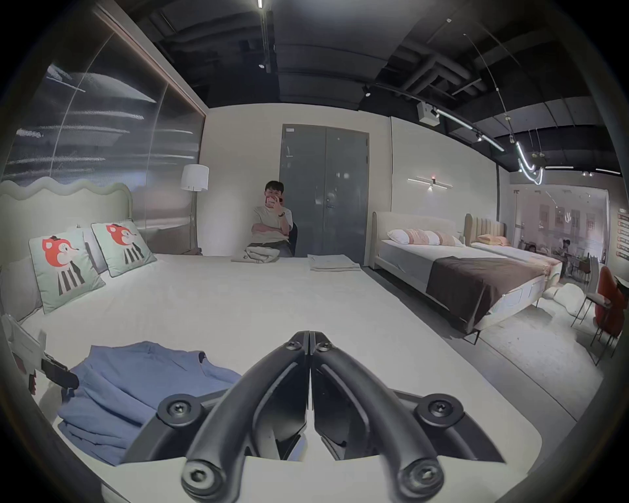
How far is the surface at 280,356 from me, looking through this camera? In centimetres, please. A rough figure will do. Write numbers in words.
=> eight centimetres
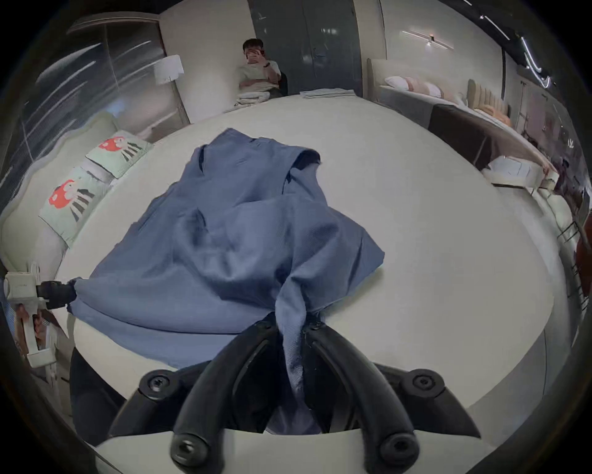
How far is the surface at 342,86 from me, looking through this camera? In centimetres, please. A rough figure will do. Write numbers in words.
=> one hundred eighty-two centimetres
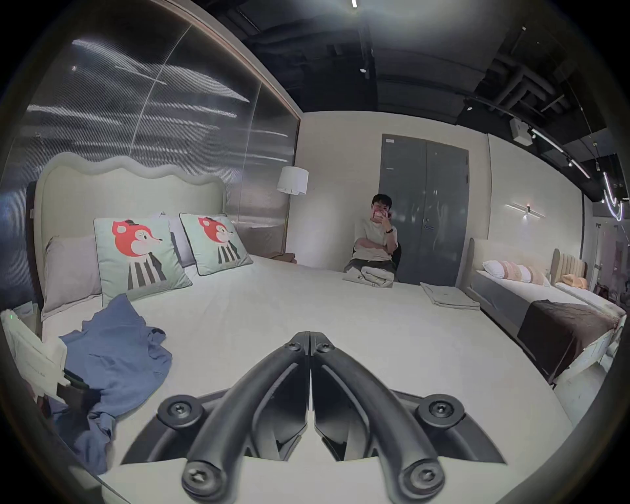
How far is the surface at 187,208 from me, looking through this camera? In centimetres, please. A rough figure will do. Write numbers in words.
=> one hundred fourteen centimetres
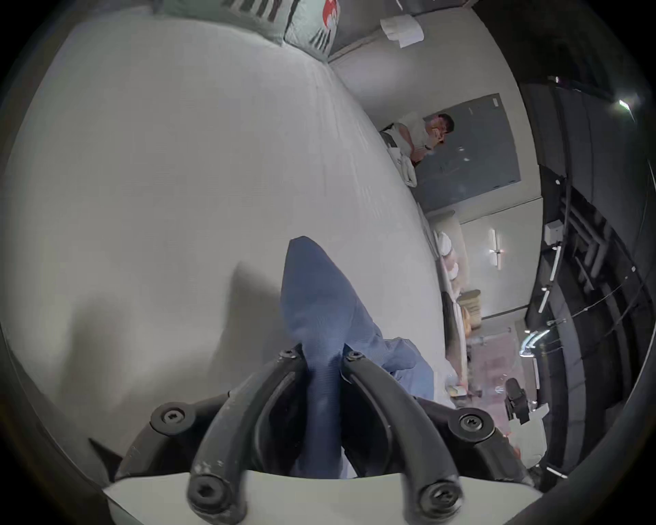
How far is the surface at 387,106 from me, looking through this camera? In centimetres, please. A rough figure will do. Write numbers in words.
=> one hundred ninety-three centimetres
